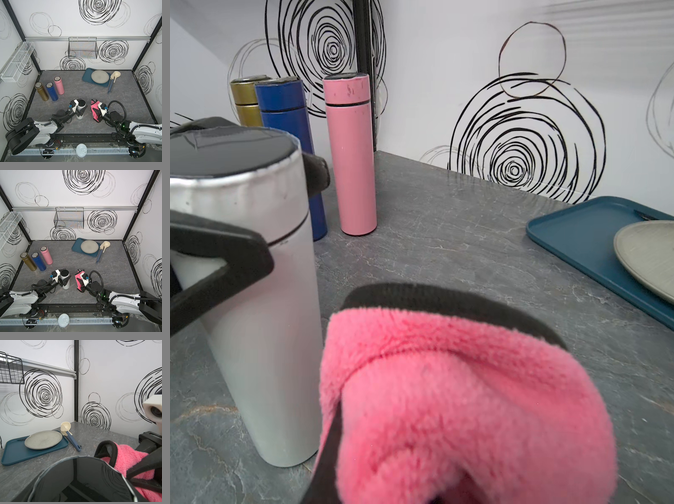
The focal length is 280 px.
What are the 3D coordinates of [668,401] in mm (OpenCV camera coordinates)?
(208, 121, 288)

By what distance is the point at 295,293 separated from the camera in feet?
0.42

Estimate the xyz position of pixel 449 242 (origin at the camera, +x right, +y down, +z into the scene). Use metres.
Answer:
(0.040, -0.015, 0.468)

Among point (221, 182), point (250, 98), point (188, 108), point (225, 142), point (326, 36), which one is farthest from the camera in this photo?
point (326, 36)

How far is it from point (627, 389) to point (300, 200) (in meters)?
0.32

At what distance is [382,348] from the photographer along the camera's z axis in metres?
0.07

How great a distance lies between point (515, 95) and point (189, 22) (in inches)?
24.76

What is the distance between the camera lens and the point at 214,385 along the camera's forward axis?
24.9 centimetres

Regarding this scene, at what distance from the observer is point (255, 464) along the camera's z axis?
8.09 inches

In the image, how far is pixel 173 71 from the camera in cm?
44.1

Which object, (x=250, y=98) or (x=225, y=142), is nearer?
(x=225, y=142)

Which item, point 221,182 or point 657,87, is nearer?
point 221,182

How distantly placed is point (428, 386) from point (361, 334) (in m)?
0.02

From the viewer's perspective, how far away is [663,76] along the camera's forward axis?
485 millimetres

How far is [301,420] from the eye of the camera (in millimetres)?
176

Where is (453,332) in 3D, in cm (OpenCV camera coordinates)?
(0.7, 1.7, 6.7)

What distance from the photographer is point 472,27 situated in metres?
0.60

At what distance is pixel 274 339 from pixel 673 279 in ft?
1.49

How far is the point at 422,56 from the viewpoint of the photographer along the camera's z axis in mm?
688

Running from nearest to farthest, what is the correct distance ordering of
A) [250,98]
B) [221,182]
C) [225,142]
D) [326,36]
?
1. [221,182]
2. [225,142]
3. [250,98]
4. [326,36]

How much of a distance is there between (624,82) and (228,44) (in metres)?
0.71

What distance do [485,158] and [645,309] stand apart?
1.414 ft

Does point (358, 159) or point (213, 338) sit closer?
point (213, 338)
